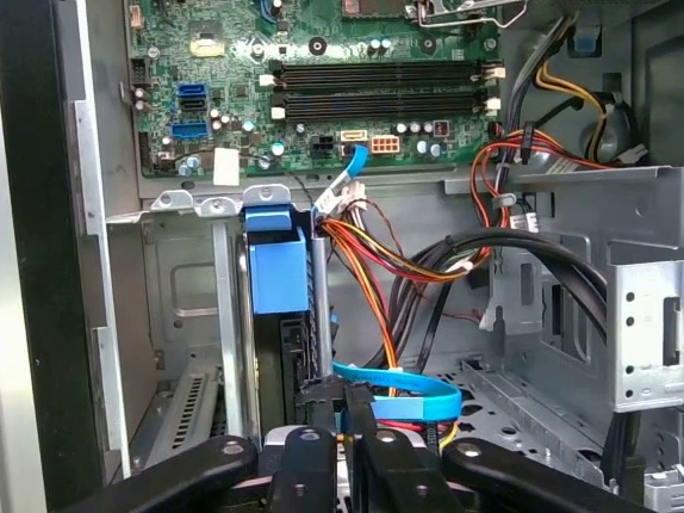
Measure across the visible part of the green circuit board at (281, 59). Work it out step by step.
Physical span ≈ 24.6 cm
Endpoints: (130, 59), (496, 59)
Span in the image = 496 − 130 = 366 px
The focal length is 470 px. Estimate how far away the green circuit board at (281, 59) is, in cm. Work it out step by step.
Distance = focal length × physical span ÷ span in the image = 470 × 24.6 ÷ 366 = 31.6 cm
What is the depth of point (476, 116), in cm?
33.1
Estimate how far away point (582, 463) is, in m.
0.22
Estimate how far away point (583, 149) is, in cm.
35.1
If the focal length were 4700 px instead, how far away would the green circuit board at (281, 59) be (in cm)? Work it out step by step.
Distance = focal length × physical span ÷ span in the image = 4700 × 24.6 ÷ 366 = 315.9 cm
